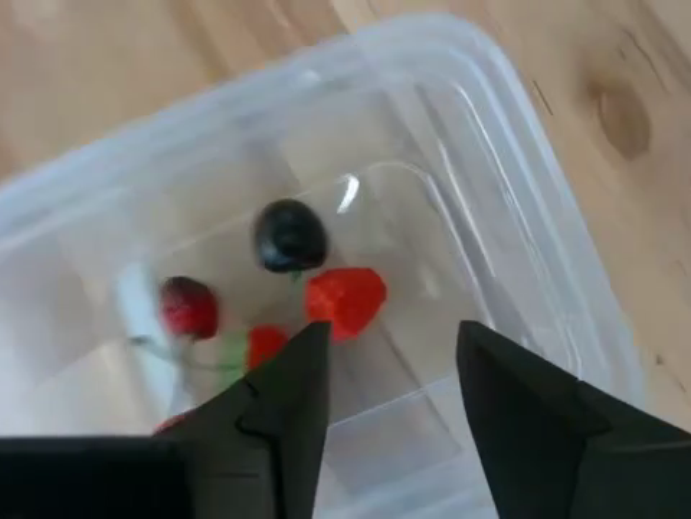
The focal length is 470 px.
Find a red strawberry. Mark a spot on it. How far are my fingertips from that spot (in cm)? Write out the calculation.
Where the fingertips would meet: at (403, 346), depth ≈ 11.0 cm
Red strawberry: at (186, 296), depth ≈ 16.0 cm
Ahead = object depth - fingertip depth = 16.0 - 11.0 = 5.0 cm
Right of the fingertips ≈ -7.0 cm
Down from the fingertips ≈ -0.8 cm
Straight-line distance = √(ahead² + right² + down²) = √(5.0² + (-7.0)² + (-0.8)²) = 8.6 cm
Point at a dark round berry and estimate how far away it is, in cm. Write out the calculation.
Position in the image: (291, 238)
Opposite edges: (290, 199), (290, 271)
Span in pixels = 271 - 199 = 72 px
Actual span ≈ 2.5 cm
Depth = focal length · actual span / span in pixels = 470 · 2.5 / 72 = 16.3 cm
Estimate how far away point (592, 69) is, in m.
0.165
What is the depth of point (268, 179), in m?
0.173
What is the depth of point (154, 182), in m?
0.176
